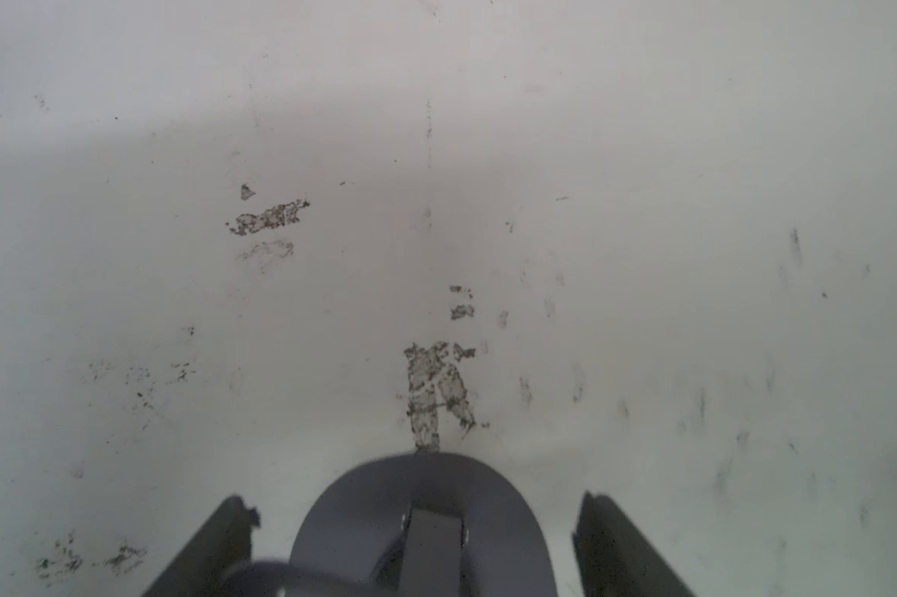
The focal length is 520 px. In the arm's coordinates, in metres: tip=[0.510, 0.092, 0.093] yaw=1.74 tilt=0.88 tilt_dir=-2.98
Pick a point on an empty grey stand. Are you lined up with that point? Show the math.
Empty grey stand: at (426, 492)
Spot straight below the gripper: (418, 503)
Offset right in the image ~ 0.002 m
Offset up in the image ~ 0.003 m
Image right, in the arm's axes = (cos(yaw), sin(yaw)) = (cos(1.74), sin(1.74)) = (-0.168, 0.986)
Image up, in the arm's axes = (-sin(yaw), cos(yaw)) = (-0.986, -0.168)
Move = offset right * image right + offset up * image up = 0.002 * (-0.168, 0.986) + 0.003 * (-0.986, -0.168) = (-0.003, 0.001) m
Target = tip + move = (0.510, 0.092) + (-0.003, 0.001) = (0.507, 0.093) m
Distance to move = sqrt((-0.003)**2 + 0.001**2) = 0.003 m
Lined up (within 0.02 m)? 0.003 < 0.02, so yes
